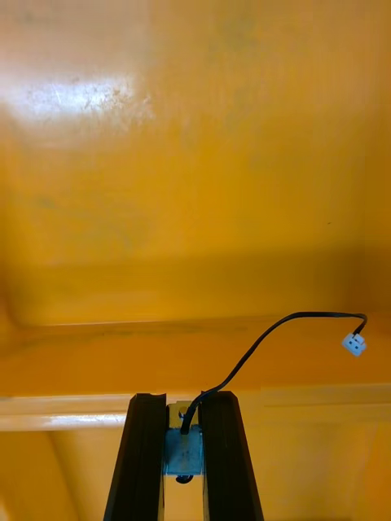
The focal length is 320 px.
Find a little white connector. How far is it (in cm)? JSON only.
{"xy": [353, 343], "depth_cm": 21.5}
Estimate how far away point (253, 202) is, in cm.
20.8
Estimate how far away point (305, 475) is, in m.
0.314
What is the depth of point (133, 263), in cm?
22.8
